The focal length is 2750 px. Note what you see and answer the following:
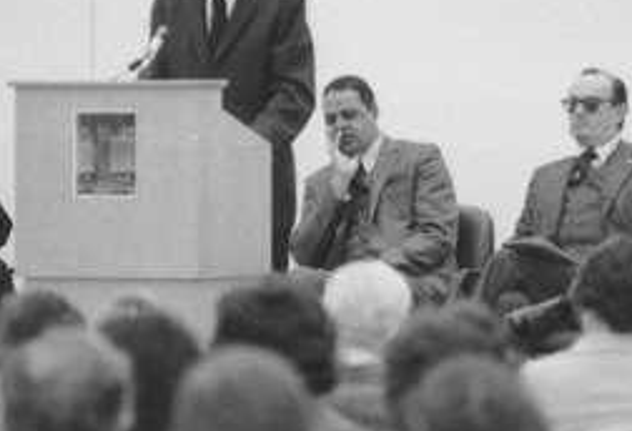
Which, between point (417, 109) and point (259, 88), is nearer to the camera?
point (259, 88)

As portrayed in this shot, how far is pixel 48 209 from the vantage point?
7169 millimetres

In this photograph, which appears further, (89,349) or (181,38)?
(181,38)

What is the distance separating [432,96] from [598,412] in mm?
5056

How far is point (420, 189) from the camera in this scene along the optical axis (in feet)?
28.7

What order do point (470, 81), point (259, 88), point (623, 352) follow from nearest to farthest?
point (623, 352)
point (259, 88)
point (470, 81)

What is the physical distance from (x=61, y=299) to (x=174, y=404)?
1.06 m

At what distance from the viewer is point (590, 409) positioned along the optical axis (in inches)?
225

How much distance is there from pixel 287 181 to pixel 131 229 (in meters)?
1.27

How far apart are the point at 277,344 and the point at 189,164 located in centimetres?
167

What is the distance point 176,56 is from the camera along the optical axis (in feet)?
26.4

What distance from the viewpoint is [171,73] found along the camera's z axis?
26.4 feet

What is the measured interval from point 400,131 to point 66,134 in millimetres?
3788

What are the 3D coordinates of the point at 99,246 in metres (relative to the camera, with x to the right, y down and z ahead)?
(-0.56, 0.08, 7.08)

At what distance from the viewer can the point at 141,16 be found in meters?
10.5

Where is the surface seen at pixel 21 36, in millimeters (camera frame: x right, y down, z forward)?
(-1111, -676, 10368)

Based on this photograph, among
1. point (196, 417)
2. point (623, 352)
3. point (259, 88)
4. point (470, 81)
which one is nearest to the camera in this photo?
point (196, 417)

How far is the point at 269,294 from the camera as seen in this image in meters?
5.61

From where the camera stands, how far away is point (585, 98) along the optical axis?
9043 mm

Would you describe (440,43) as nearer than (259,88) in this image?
No

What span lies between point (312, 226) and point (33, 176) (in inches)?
70.3

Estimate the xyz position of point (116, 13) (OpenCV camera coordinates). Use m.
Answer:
(-0.76, -0.77, 10.51)

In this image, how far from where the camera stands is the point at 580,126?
905 cm
